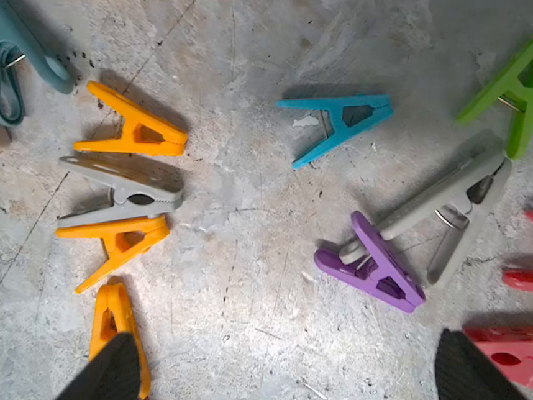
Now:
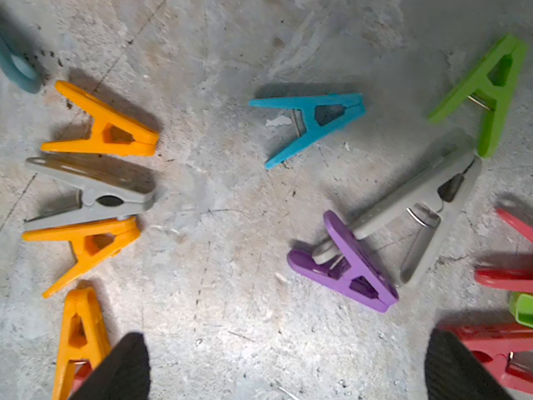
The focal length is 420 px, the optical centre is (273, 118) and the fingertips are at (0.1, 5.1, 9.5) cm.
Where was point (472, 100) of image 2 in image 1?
[502, 101]
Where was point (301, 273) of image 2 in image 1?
[328, 272]
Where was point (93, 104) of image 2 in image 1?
[123, 104]
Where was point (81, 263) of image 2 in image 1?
[112, 260]
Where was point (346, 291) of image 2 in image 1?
[372, 291]
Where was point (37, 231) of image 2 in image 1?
[70, 228]
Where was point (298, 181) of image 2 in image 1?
[325, 181]
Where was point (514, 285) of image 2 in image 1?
out of view
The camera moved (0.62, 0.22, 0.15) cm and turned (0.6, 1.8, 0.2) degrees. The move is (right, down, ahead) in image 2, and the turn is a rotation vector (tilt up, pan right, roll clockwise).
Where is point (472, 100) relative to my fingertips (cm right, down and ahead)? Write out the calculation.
Match in image 1: (502, 101)
Lens distortion: small
Corrected for the turn = (502, 101) rotated by (-0.6, -1.8, -0.2) degrees = (485, 105)
Disparity in x = 485 - 472 = 13 px
Pixels from centre = 485 - 273 = 212 px
Depth = (focal length * move right - pixels from centre * move ahead) / disparity = (420 * 0.62 - 212 * 0.15) / 13 = (260.4 - 31.8) / 13 = 228.6 / 13 = 17.6 cm
Right of the camera = (x - centre x) * depth / focal length = (472 - 273) * 17.6 / 420 = 8.3 cm
Down from the camera = (y - centre y) * depth / focal length = (100 - 118) * 17.6 / 420 = -0.8 cm
From the fingertips = (right, down, depth) - fingertips = (8.3, -0.8, 17.6) - (0.1, 5.1, 9.5) = (8.2, -5.9, 8.1) cm
Would closing now pinch that exact spot? no
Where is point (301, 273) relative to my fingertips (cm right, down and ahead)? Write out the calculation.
Match in image 1: (328, 272)
Lens distortion: small
Corrected for the turn = (328, 272) rotated by (-0.6, -1.8, -0.2) degrees = (315, 276)
Disparity in x = 315 - 301 = 14 px
Pixels from centre = 315 - 273 = 42 px
Depth = (focal length * move right - pixels from centre * move ahead) / disparity = (420 * 0.62 - 42 * 0.15) / 14 = (260.4 - 6.3) / 14 = 254.1 / 14 = 18.1 cm
Right of the camera ≈ 1.2 cm
Down from the camera ≈ 6.2 cm
From the fingertips = (right, down, depth) - fingertips = (1.2, 6.2, 18.1) - (0.1, 5.1, 9.5) = (1.1, 1.1, 8.6) cm
Would closing now pinch that exact spot? no
